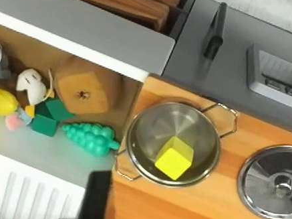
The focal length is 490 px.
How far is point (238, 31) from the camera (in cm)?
82.6
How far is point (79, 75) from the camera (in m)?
0.554
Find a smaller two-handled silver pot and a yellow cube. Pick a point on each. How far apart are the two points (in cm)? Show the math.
Smaller two-handled silver pot: pixel (167, 120), depth ≈ 52.3 cm
Yellow cube: pixel (174, 158), depth ≈ 51.8 cm
Offset across the image ≈ 4.0 cm
Depth offset = 52.3 − 51.8 = 0.5 cm
Straight-line distance = √(offset across the image² + depth offset²) = √(4.0² + 0.5²) = 4.0 cm
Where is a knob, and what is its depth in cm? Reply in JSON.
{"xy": [284, 183], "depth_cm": 54.3}
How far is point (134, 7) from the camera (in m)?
0.745
